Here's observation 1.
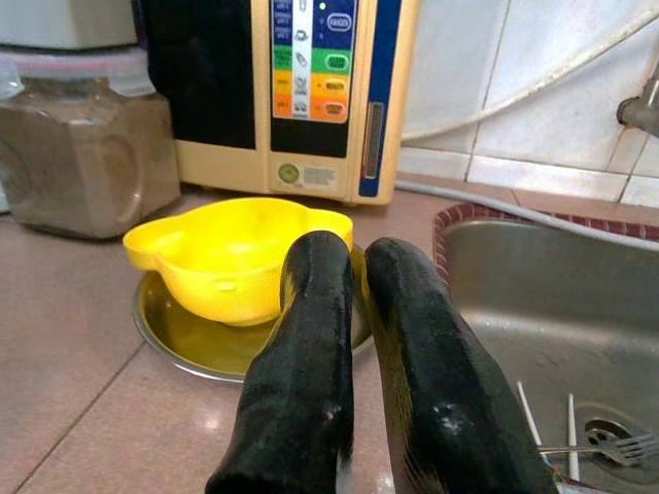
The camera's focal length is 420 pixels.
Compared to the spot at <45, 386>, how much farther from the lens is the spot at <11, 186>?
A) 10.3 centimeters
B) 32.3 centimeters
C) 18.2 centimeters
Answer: A
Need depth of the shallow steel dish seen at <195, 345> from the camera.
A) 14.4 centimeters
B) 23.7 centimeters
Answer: B
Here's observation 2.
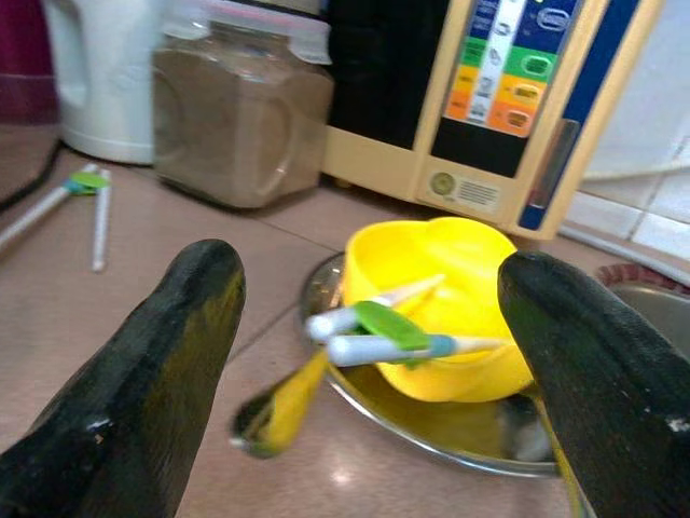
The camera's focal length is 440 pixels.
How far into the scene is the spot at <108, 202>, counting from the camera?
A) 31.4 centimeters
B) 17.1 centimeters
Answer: A
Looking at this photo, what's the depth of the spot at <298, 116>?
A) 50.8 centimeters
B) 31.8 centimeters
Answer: B
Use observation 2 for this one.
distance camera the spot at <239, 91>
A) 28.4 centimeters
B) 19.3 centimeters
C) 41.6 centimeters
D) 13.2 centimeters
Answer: A
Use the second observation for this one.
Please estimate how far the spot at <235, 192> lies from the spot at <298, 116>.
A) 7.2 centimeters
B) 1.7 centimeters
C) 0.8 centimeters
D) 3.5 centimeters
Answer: A
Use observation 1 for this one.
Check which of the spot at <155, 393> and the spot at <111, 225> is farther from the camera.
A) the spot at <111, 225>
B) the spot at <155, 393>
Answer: A
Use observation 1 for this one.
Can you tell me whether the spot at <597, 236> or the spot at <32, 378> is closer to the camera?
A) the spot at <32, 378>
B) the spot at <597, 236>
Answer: A
